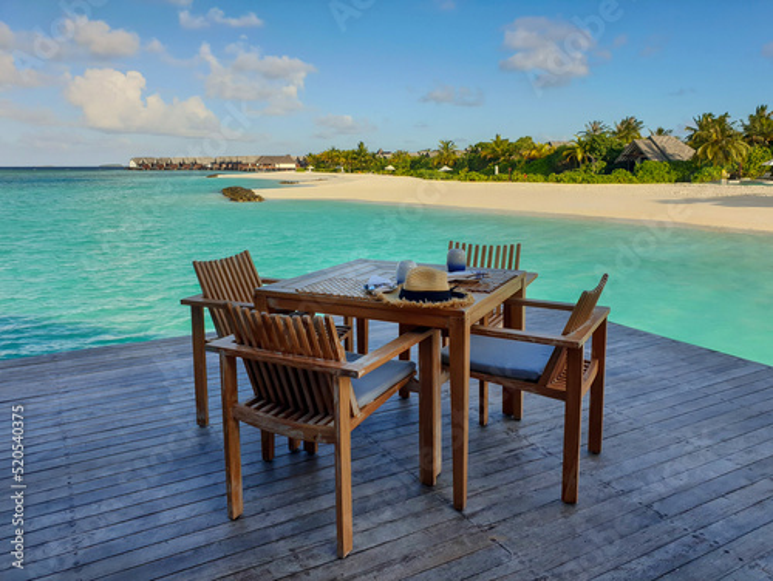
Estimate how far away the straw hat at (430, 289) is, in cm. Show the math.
Endpoints: (375, 295), (472, 295)
Actual span ≈ 37.1 cm
Span in the image = 472 - 375 = 97 px
Focal length ≈ 560 px
Distance from the camera = focal length · actual span / span in the image = 560 · 37.1 / 97 = 214.2 cm
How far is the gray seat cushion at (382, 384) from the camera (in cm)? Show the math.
Endpoints: (354, 395), (415, 364)
Actual span ≈ 27.3 cm
Span in the image = √((415 - 354)² + (395 - 364)²) = 68 px
Distance from the camera = focal length · actual span / span in the image = 560 · 27.3 / 68 = 224.8 cm
